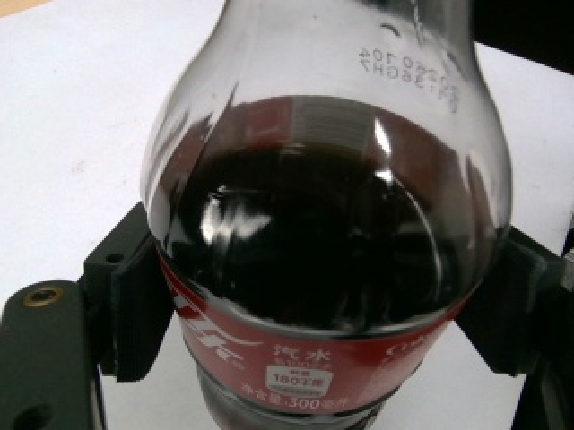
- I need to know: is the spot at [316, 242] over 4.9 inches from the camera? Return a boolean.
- False
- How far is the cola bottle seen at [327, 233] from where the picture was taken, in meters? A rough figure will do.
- Approximately 0.06 meters.
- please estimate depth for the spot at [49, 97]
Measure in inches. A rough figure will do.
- Approximately 12 inches.
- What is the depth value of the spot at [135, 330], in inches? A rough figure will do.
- Approximately 3 inches.
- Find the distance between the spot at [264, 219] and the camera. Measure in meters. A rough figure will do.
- Approximately 0.06 meters.
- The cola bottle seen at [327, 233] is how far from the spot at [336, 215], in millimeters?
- Approximately 3 millimeters.
